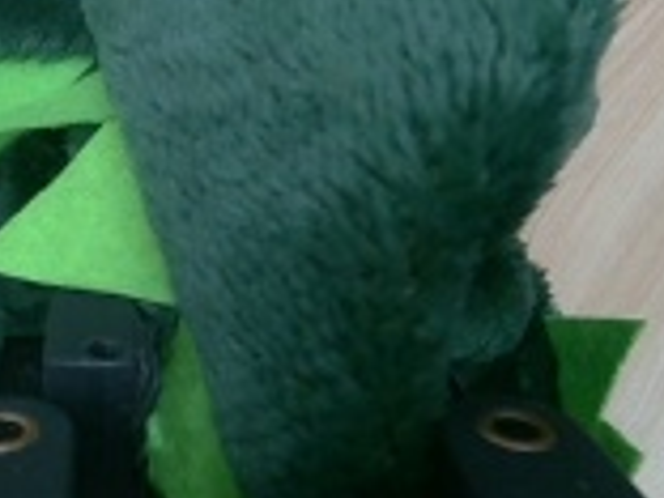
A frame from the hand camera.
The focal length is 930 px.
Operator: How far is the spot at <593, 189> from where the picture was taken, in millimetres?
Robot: 343 mm
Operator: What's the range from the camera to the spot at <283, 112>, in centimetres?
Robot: 7.3 cm
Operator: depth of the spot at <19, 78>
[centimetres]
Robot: 9.1 cm
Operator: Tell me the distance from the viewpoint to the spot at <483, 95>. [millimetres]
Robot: 71 mm
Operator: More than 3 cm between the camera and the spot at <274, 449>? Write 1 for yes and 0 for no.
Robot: 1
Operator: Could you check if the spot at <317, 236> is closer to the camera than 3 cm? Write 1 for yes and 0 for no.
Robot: 0
